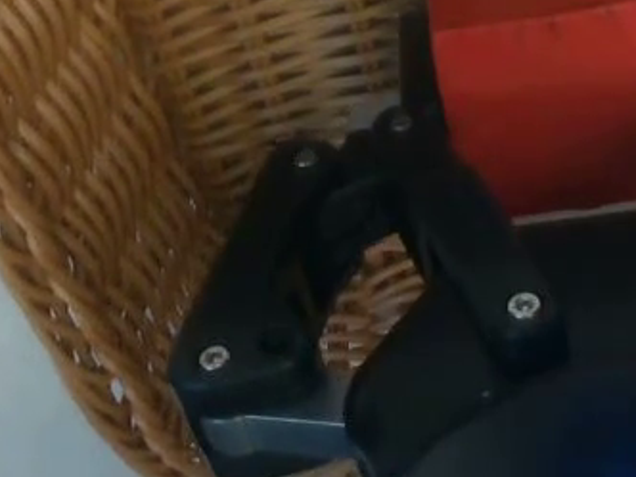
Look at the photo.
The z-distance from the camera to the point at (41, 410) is 37.0cm.
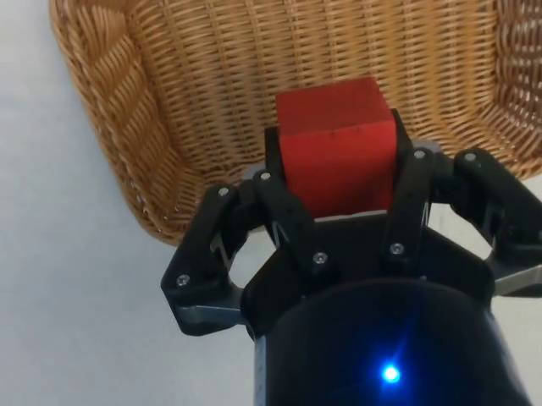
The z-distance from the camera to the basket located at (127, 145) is 32.8cm.
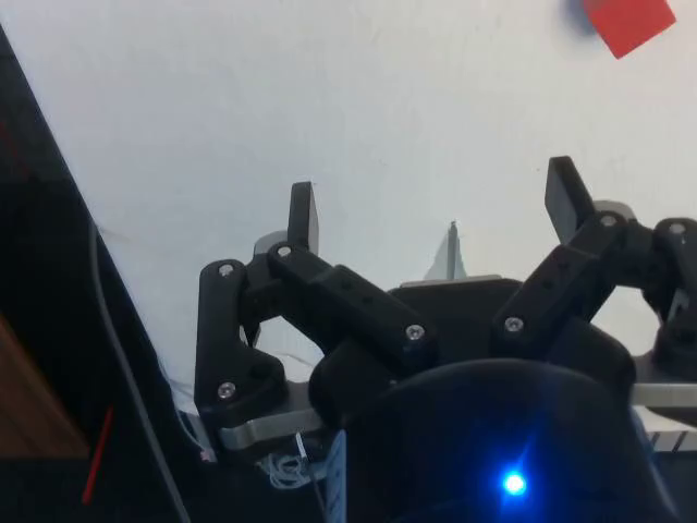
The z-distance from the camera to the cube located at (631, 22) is 48.9cm.
